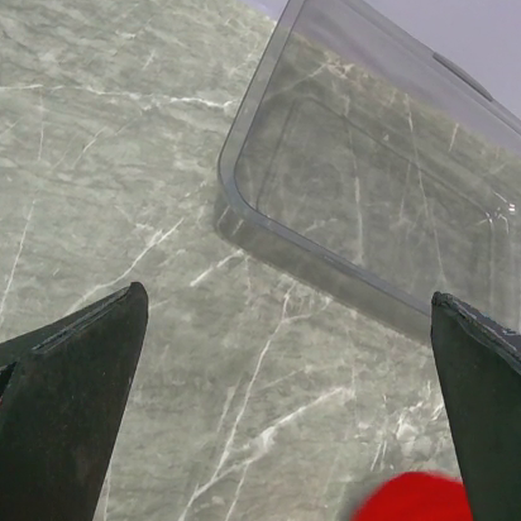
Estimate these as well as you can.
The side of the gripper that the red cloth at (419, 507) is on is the right.
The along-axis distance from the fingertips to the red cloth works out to 0.5 cm.
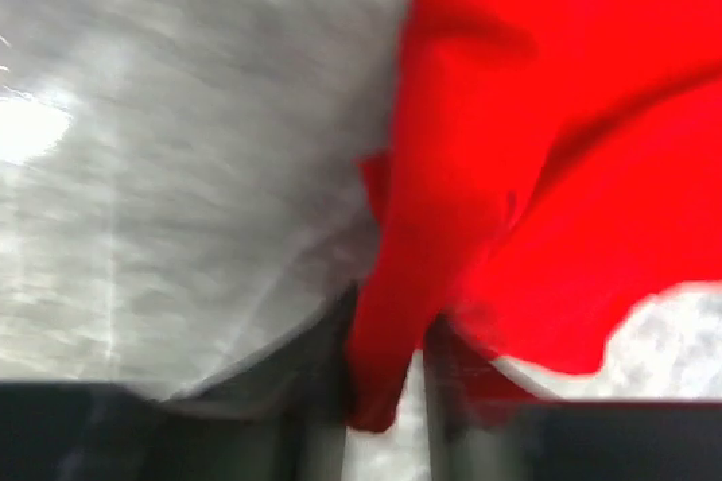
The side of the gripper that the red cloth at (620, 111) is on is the right.
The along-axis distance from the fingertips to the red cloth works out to 8.3 cm.
